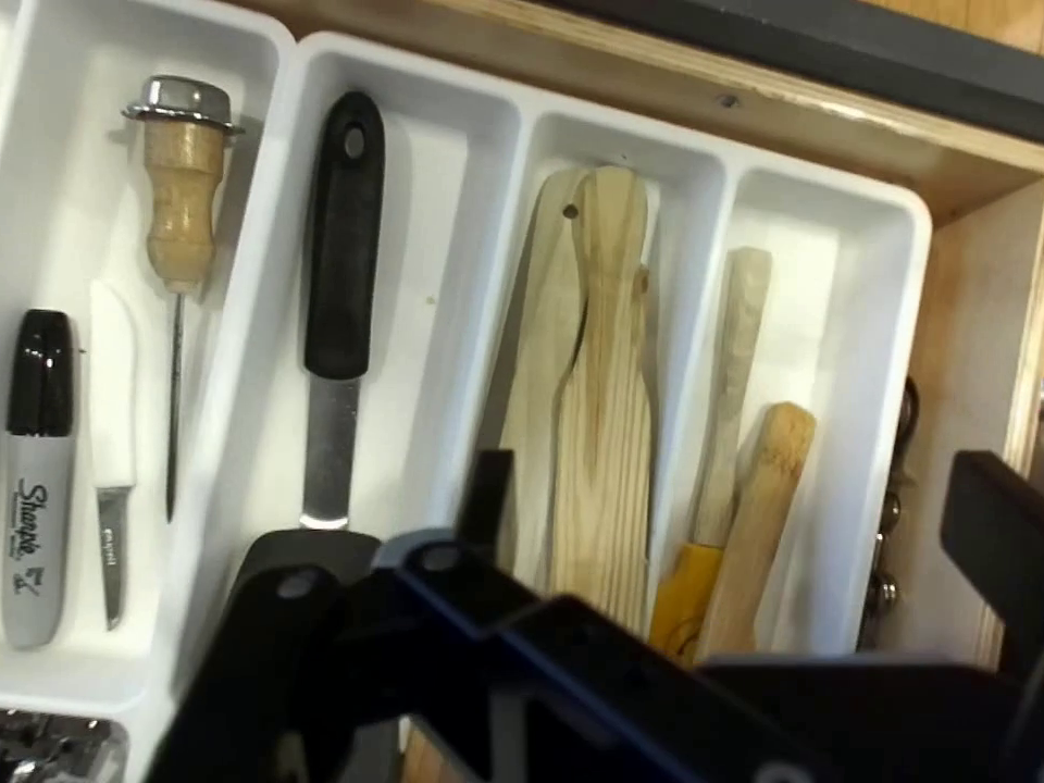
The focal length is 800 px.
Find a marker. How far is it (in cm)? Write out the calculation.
Position in the image: (38, 479)
Edges: (36, 647), (44, 310)
Size in the image = √((44 - 36)² + (647 - 310)²) = 337 px
Actual size ≈ 14.0 cm
Distance from the camera = focal length · actual size / size in the image = 800 · 14.0 / 337 = 33.2 cm
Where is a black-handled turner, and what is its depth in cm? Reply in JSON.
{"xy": [344, 238], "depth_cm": 34.6}
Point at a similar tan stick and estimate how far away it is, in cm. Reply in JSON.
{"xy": [757, 511], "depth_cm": 38.1}
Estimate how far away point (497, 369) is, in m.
0.350
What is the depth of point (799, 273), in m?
0.400
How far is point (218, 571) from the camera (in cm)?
33.1
